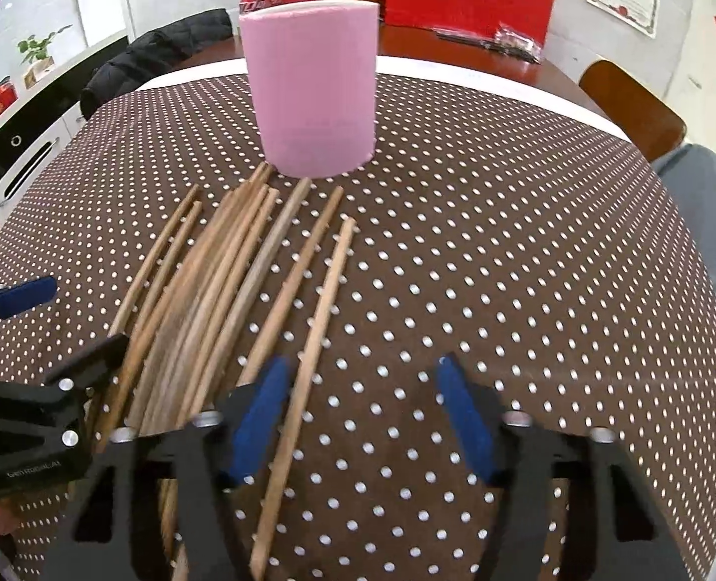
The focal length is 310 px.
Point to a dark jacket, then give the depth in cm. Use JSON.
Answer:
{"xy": [161, 55], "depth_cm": 44.0}

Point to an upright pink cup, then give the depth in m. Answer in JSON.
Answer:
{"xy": [311, 84], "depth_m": 0.129}

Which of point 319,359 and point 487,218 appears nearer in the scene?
point 319,359

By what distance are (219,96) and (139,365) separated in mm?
317

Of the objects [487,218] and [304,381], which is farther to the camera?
[487,218]

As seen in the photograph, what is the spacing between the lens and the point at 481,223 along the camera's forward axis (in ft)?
0.545

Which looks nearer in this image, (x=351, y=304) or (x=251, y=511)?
(x=251, y=511)

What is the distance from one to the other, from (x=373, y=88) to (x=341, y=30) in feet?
0.172

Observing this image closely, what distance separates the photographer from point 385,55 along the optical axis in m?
0.348

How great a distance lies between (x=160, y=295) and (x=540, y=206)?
0.785ft

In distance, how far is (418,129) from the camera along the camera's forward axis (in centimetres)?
21.8

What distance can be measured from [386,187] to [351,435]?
14.0 cm

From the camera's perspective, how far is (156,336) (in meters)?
0.124

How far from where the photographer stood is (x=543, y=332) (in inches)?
5.09

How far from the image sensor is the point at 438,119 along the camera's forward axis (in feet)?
0.760

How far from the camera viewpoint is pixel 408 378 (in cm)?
12.0

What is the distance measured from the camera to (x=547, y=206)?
0.176m

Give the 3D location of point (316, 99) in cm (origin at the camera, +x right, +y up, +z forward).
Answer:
(-2.2, 9.9, 13.7)

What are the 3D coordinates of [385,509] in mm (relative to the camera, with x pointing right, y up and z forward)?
(10, -81, 92)
